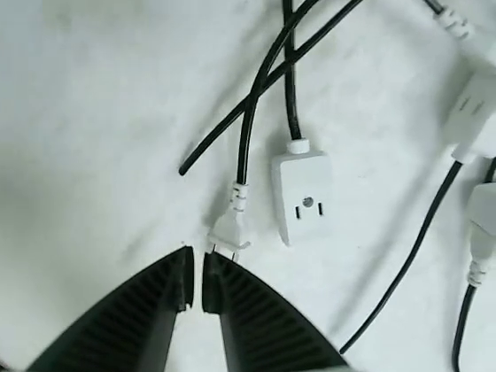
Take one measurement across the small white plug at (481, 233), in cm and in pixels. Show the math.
Actual span ≈ 5.8 cm
Edge pixels: (481, 184), (481, 283)
Span in the image = 283 − 184 = 99 px
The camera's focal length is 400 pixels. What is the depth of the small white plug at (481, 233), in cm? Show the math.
Depth = focal length × actual span / span in the image = 400 × 5.8 / 99 = 23.4 cm
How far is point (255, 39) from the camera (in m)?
0.201
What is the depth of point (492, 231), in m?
0.215
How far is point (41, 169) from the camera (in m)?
0.223
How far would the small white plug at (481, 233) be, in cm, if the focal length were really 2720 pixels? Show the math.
Depth = focal length × actual span / span in the image = 2720 × 5.8 / 99 = 159.4 cm
